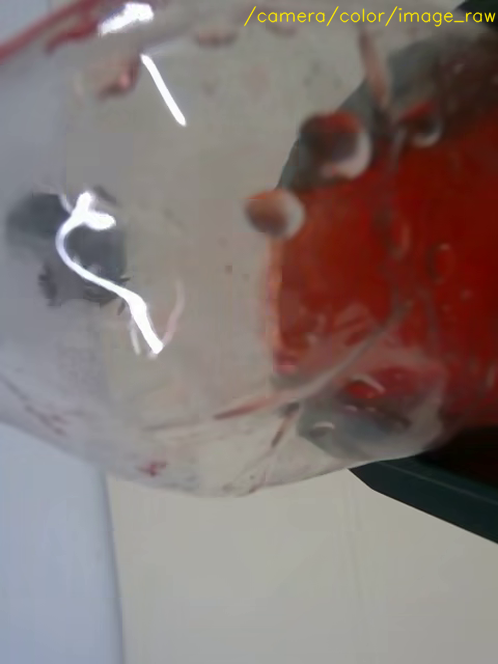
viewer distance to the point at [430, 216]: 0.081m.
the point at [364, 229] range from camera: 0.103m.
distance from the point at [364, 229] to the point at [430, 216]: 0.023m.
